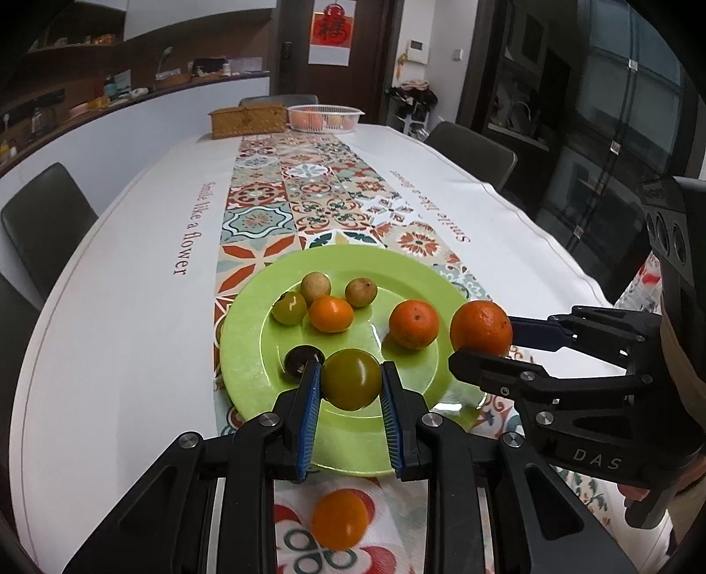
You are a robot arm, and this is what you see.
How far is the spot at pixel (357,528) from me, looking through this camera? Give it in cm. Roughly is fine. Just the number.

11

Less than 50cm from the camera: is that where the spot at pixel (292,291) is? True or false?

true

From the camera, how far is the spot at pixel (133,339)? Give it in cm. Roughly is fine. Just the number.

20

